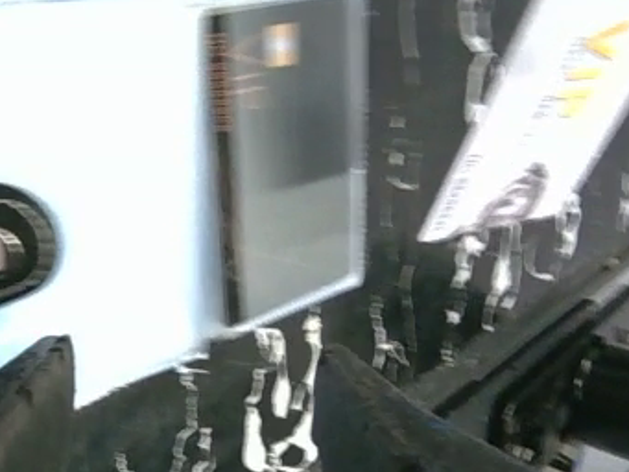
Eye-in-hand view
How far does the camera sit from the spot at (28, 83) (centimetres)? Format: JSON
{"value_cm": 16.0}

Which lies at the greater depth: the spot at (513, 325) or the spot at (292, 301)? Format: JSON
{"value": "spot at (513, 325)"}

What depth would a depth sensor at the camera report for the spot at (279, 303) (centimetres)? Format: JSON
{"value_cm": 23.6}

Please report the distance between the lens and the spot at (377, 281). Report lengths in centimetres. Format: JSON
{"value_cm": 30.8}

